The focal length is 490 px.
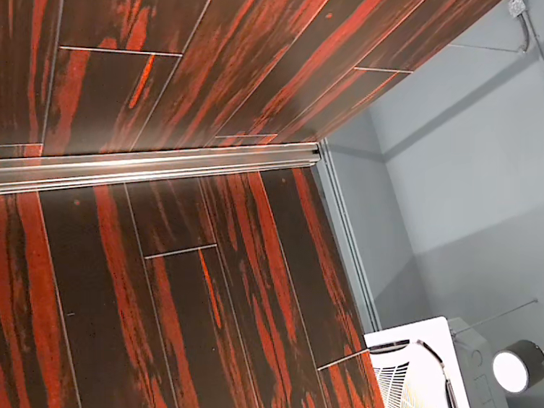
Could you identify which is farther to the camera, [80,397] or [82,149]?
[82,149]

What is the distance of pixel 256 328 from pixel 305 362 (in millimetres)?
101

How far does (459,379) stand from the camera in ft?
7.181

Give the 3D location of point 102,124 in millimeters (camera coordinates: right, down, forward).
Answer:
(-201, -90, 659)

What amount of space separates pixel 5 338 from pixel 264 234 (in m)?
0.382

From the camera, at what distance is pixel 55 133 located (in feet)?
2.155

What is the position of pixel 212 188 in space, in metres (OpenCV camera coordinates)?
(-0.088, -0.021, 0.838)

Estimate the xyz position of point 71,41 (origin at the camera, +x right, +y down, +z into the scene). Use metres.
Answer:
(-0.171, -0.134, 0.479)

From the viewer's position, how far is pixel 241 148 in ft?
2.800

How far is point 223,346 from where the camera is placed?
0.759m

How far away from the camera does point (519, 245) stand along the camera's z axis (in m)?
2.698

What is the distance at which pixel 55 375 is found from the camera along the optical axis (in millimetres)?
665

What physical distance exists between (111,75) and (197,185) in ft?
0.983

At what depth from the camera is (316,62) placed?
1.999ft

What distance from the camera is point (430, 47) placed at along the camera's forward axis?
0.630 m

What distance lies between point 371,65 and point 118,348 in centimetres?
49.7

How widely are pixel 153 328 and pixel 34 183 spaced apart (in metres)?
0.242

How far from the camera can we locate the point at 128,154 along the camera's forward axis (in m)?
0.766

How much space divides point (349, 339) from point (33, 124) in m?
0.560
